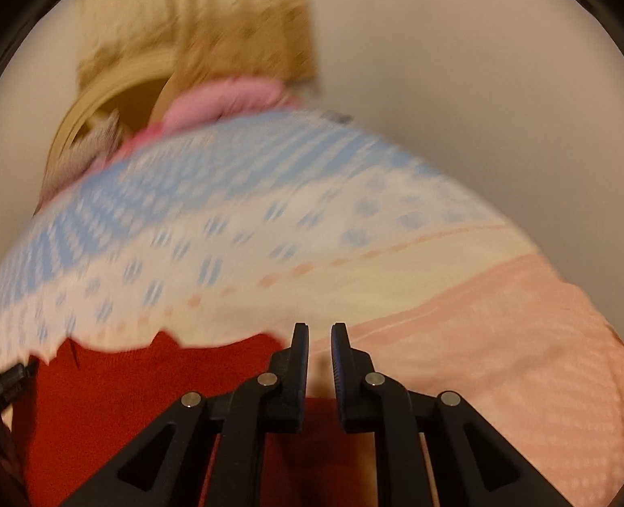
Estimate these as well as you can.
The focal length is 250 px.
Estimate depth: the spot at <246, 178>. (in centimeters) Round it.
37
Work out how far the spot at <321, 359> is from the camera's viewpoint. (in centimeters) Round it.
15
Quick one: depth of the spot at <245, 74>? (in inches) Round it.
44
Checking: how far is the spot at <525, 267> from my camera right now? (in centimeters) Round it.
22
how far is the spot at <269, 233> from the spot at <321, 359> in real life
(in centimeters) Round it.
15
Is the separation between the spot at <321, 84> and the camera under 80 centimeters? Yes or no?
no
